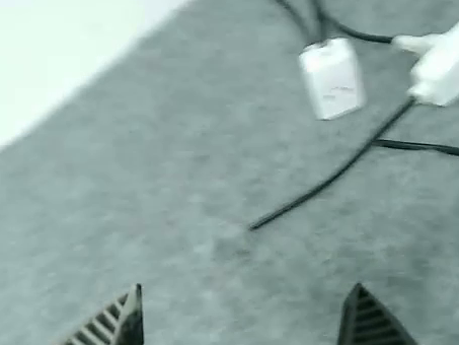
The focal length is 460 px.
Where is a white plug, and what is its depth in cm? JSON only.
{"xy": [329, 66], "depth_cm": 28.2}
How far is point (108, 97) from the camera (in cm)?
43.6
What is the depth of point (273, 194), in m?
0.31
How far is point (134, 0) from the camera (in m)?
0.43
